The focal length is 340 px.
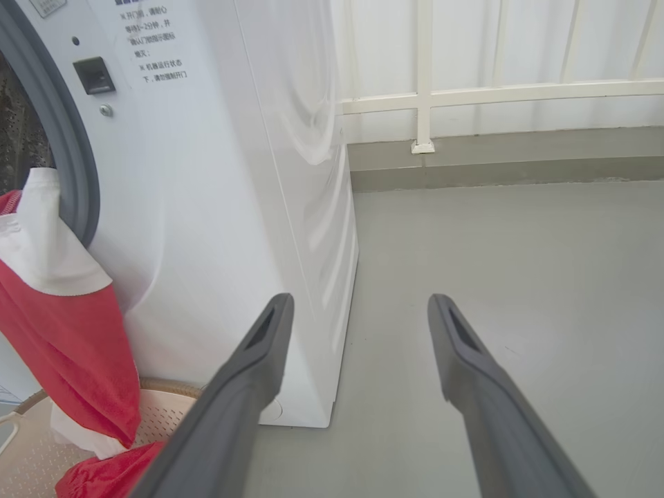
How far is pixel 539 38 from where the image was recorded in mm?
988

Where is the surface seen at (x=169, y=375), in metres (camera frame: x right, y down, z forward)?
(-0.218, 0.170, 0.450)

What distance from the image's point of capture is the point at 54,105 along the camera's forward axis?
0.27 meters

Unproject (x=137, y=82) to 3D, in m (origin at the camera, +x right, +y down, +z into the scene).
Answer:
(-0.130, -0.110, 0.237)

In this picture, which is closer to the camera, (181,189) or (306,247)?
(181,189)

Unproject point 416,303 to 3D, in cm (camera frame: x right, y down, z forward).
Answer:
(16.7, 11.1, 67.4)

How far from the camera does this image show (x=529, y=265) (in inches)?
28.19

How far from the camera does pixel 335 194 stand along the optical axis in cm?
57.4

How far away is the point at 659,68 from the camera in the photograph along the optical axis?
3.151ft

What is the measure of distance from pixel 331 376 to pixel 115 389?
0.27m

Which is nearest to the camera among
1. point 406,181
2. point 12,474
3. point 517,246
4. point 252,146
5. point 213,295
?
point 252,146

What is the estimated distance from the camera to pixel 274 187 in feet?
1.04

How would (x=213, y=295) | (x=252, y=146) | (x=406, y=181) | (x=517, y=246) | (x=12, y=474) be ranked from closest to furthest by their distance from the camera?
(x=252, y=146) < (x=213, y=295) < (x=12, y=474) < (x=517, y=246) < (x=406, y=181)

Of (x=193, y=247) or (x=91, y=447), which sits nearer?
(x=193, y=247)

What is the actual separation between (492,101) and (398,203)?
0.42 m

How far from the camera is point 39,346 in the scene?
347mm

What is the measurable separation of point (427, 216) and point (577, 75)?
0.65 meters

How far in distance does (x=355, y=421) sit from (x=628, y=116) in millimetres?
1316

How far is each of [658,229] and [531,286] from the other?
1.288ft

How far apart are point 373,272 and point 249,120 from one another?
1.788 feet

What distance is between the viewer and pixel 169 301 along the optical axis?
0.36 metres

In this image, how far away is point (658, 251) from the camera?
27.03 inches

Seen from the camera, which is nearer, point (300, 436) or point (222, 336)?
point (222, 336)
